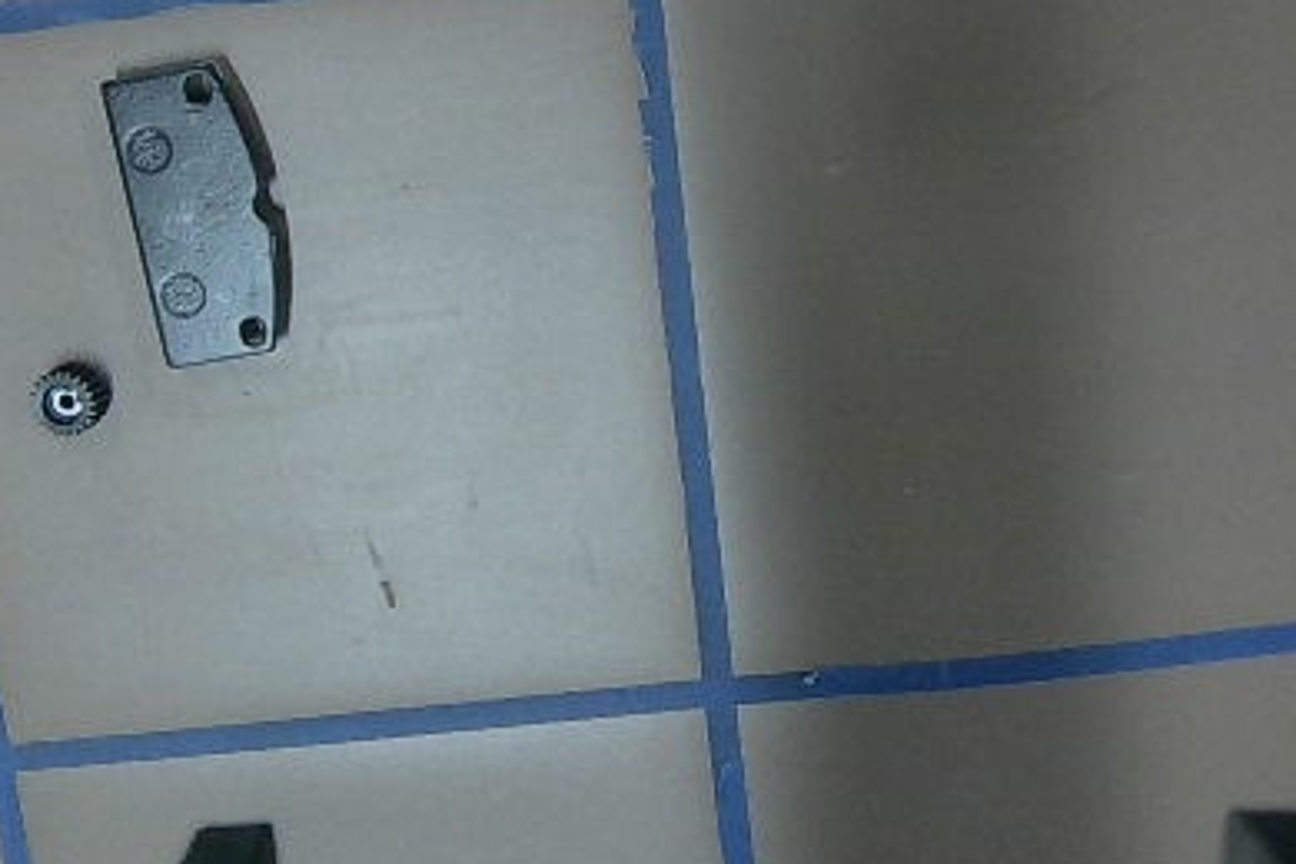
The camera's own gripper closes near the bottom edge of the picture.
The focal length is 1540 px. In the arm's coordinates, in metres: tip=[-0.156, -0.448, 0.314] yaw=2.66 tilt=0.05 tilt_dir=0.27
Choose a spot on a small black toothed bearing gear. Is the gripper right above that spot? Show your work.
Small black toothed bearing gear: pixel (68, 390)
Going straight down, the gripper lands at: (705, 329)
Error right in the picture ≈ -0.199 m
Error up in the picture ≈ -0.015 m
Picture right, in the arm's axes = (cos(yaw), sin(yaw)) = (cos(2.66), sin(2.66)) = (-0.886, 0.463)
Picture up, in the arm's axes = (-sin(yaw), cos(yaw)) = (-0.463, -0.886)
Move = error right * picture right + error up * picture up = -0.199 * (-0.886, 0.463) + (-0.015) * (-0.463, -0.886) = (0.183, -0.079) m
Target = tip + move = (-0.156, -0.448) + (0.183, -0.079) = (0.027, -0.527) m
Distance to move = sqrt(0.183^2 + (-0.079)^2) = 0.199 m
Lined up (within 0.02 m)? 0.199 >= 0.02, so no
